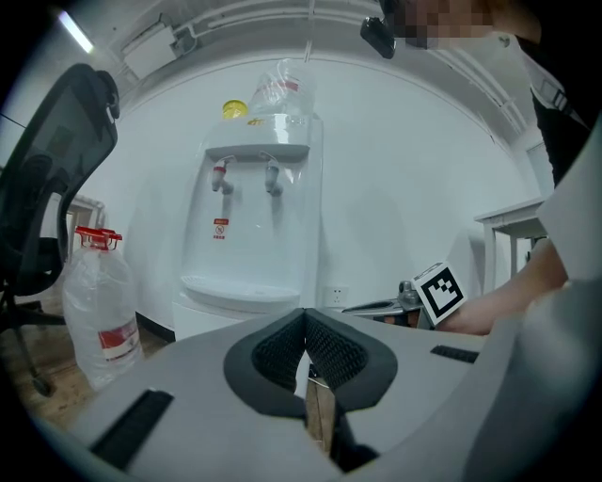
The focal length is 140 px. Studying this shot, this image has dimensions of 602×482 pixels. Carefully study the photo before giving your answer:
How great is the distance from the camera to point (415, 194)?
0.56 meters

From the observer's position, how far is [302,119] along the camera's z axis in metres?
0.27

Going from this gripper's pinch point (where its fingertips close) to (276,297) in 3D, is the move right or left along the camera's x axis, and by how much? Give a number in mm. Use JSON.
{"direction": "left", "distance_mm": 49}

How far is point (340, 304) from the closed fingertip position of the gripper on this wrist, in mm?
450

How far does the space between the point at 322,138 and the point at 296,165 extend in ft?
0.27

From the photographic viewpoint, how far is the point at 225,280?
0.841 feet

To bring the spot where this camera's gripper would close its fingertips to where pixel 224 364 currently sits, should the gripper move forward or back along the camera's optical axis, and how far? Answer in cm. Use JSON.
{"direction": "back", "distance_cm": 6.8}

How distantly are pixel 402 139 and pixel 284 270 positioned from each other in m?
0.91

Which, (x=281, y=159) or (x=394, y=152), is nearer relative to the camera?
(x=281, y=159)

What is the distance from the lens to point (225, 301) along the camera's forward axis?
209mm

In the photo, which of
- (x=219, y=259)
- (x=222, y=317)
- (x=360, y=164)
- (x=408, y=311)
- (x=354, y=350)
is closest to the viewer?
(x=354, y=350)

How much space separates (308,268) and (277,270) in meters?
0.06

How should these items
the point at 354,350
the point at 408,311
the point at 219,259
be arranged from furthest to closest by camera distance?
the point at 219,259 → the point at 408,311 → the point at 354,350

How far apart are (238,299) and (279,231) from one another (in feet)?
0.47

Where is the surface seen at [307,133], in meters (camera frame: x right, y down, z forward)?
(0.010, -0.229, 0.260)

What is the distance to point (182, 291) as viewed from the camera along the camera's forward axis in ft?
0.73

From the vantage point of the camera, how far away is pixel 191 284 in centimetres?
21.3

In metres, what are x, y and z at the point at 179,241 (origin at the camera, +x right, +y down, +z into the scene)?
(-0.251, 0.001, 0.237)

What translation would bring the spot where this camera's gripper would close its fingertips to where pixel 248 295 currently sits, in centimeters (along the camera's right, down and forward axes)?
(-9.0, 3.0, 9.3)

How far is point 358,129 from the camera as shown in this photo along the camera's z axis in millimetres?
593

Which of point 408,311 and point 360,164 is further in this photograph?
point 360,164

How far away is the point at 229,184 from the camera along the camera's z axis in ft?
0.89

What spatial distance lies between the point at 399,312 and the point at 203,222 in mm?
393

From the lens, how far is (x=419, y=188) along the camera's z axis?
56.1cm

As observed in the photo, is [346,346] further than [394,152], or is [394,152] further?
[394,152]

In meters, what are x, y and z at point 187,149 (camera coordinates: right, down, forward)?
(-0.631, -0.506, 0.575)

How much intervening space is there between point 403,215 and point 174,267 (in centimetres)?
79.0
